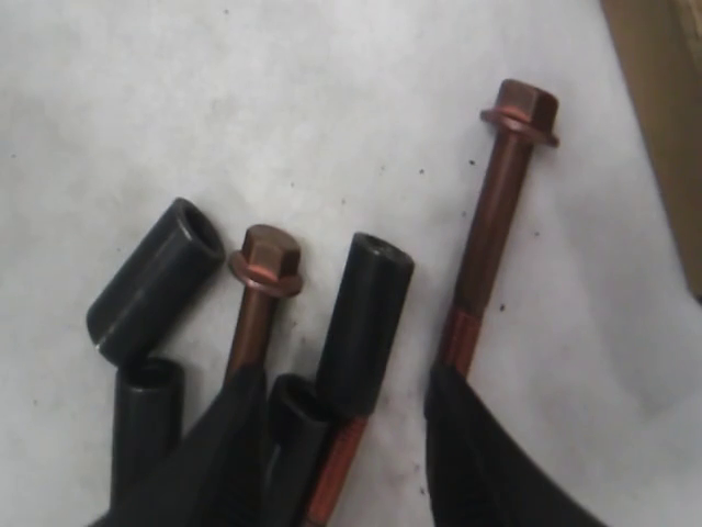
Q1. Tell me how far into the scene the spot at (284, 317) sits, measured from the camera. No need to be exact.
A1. Seen from the camera, the spot at (284, 317) lies at a depth of 15 cm.

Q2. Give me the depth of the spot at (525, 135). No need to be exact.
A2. From the viewpoint of this photo, the spot at (525, 135) is 12 cm away.

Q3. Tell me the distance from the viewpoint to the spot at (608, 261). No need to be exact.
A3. The distance between the lens and the spot at (608, 261) is 14 cm.

